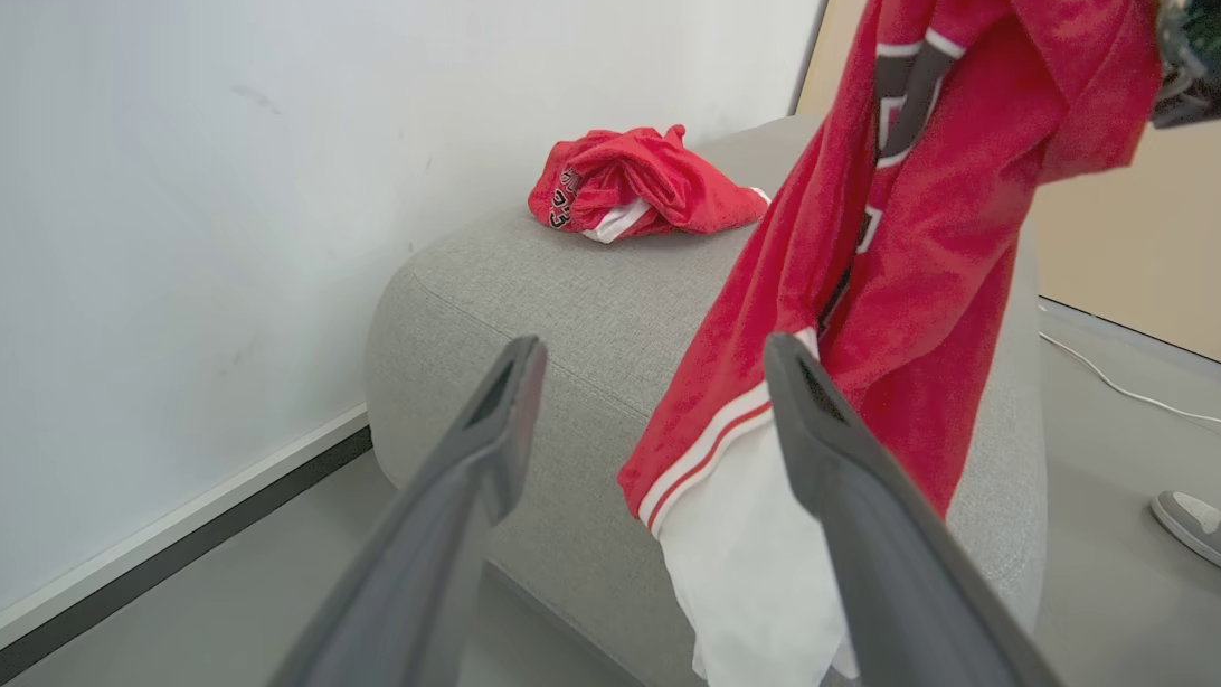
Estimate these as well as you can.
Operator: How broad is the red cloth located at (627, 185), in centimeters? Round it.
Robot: 9cm
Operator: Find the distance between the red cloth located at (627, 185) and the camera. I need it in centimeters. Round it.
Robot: 47cm
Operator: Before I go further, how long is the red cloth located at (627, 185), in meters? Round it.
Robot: 0.18m
